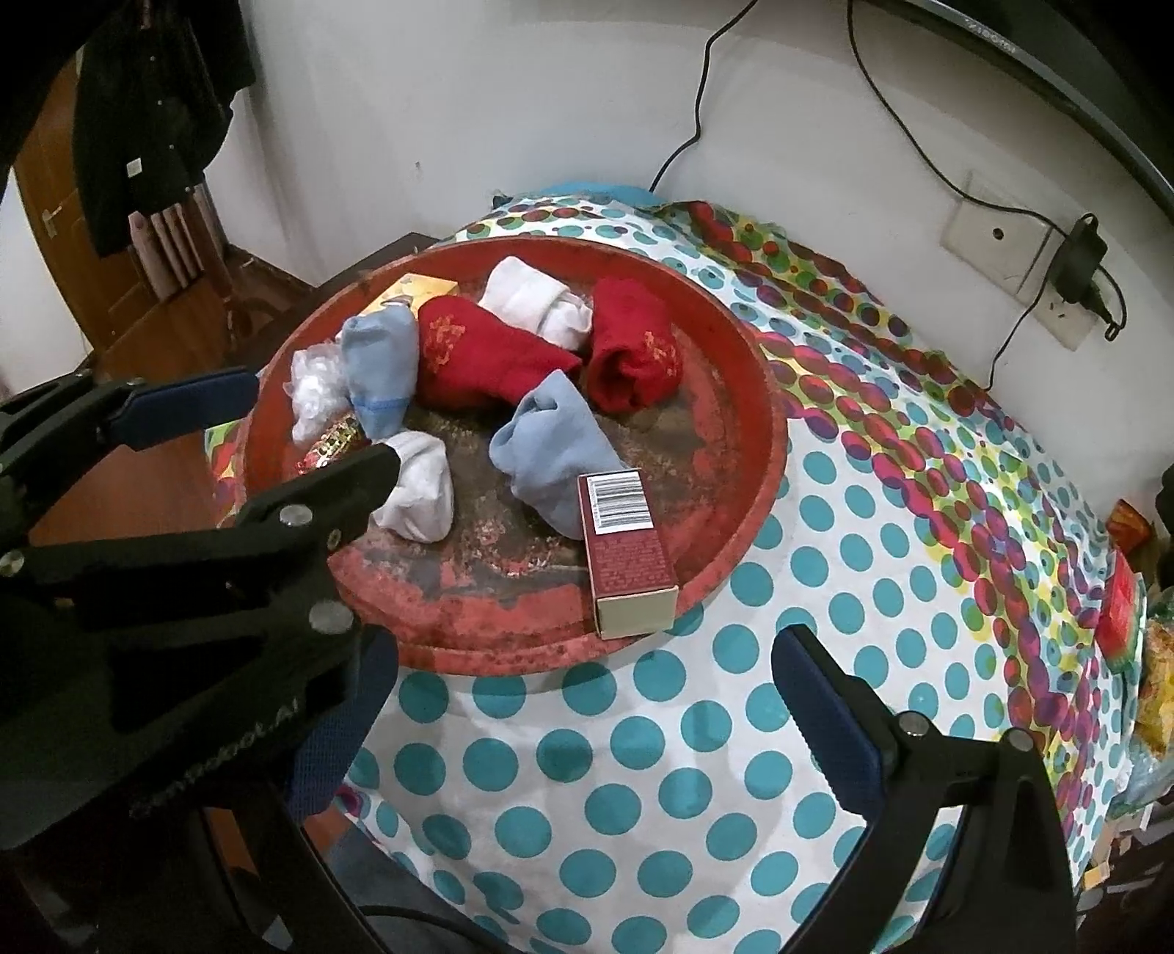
In reality, the small box near (x=633, y=581) is 27 millimeters wide.
The maximum extent of the small box near (x=633, y=581) is roughly 65 millimeters.
The estimated depth of the polka-dot cloth from the camera is 164 millimeters.
As the crow flies, the small box near (x=633, y=581) to the polka-dot cloth near (x=642, y=800) is 106 millimeters.
